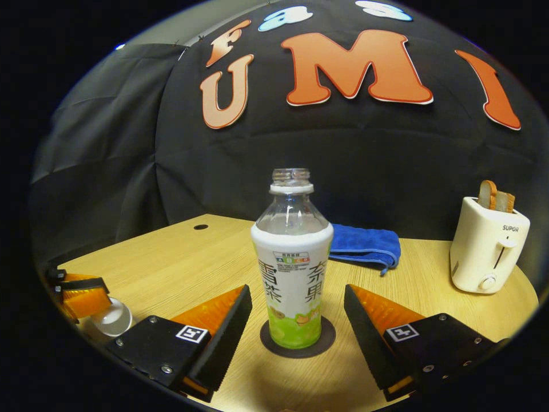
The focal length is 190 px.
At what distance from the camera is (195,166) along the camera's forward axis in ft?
2.096

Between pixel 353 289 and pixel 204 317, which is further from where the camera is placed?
pixel 353 289

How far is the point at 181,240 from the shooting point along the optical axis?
1.576ft

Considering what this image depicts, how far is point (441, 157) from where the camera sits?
0.238 m

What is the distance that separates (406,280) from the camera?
225 millimetres

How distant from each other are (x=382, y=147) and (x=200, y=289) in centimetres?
45.7

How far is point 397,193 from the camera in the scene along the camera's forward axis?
0.328 metres

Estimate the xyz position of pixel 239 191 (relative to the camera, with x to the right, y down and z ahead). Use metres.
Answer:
(-0.112, -0.052, 0.573)

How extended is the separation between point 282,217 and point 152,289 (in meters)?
0.327

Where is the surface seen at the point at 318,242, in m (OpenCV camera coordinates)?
(0.025, 0.025, 0.103)

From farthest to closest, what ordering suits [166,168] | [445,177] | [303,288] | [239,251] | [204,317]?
[166,168] > [239,251] > [445,177] > [303,288] > [204,317]

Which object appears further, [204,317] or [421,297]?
[421,297]

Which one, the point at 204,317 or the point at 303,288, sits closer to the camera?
the point at 204,317

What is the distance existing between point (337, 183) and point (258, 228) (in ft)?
1.081

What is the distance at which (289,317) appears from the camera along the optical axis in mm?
123

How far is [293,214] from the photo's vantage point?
10.9 cm

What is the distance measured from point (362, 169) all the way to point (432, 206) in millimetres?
187

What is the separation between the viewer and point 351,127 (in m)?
0.328

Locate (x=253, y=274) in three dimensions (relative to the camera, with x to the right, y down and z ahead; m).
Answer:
(-0.042, 0.141, 0.312)

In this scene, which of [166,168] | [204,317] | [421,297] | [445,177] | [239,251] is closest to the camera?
[204,317]

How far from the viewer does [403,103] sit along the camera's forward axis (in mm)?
242

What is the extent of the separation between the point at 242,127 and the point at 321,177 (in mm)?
279

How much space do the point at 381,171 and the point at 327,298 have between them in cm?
29.6
